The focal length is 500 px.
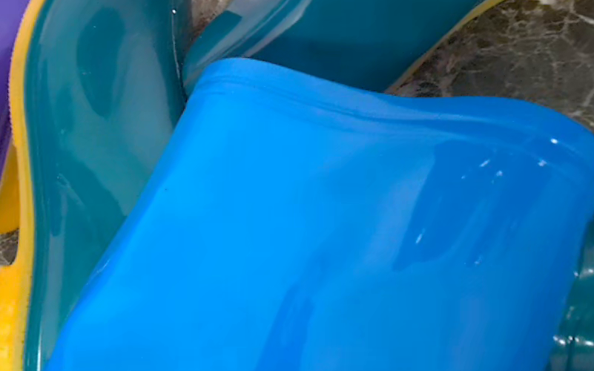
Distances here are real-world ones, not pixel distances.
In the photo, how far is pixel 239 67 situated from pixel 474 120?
9.8cm

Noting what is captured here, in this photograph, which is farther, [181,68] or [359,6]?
[181,68]

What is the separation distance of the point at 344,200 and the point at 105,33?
15.8cm

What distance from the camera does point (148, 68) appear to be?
252 millimetres

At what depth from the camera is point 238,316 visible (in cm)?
15.6

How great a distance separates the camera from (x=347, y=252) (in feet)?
0.49

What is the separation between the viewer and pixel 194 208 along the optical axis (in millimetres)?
183

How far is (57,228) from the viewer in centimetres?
24.4

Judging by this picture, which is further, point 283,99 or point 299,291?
point 283,99

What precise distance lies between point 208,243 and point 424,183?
0.08 meters

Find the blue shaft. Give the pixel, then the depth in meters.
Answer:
[322, 245], 0.155 meters

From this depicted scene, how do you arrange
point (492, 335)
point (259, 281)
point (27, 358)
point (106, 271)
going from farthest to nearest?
1. point (27, 358)
2. point (106, 271)
3. point (259, 281)
4. point (492, 335)

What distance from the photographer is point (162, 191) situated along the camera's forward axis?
0.19 meters

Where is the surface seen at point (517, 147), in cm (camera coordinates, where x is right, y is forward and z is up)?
(6.6, 14.3, 1.1)

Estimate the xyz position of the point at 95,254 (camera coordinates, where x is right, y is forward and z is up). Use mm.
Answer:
(-91, 239, -29)

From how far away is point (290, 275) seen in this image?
15.5 cm

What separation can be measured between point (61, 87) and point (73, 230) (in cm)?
6.3

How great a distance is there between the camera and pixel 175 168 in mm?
195
